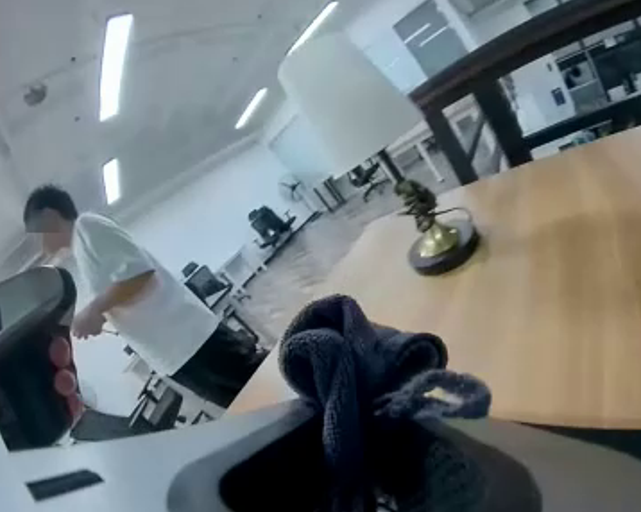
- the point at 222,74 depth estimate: 4.263 m.
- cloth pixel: 344,366
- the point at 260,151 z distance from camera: 6.126 m.
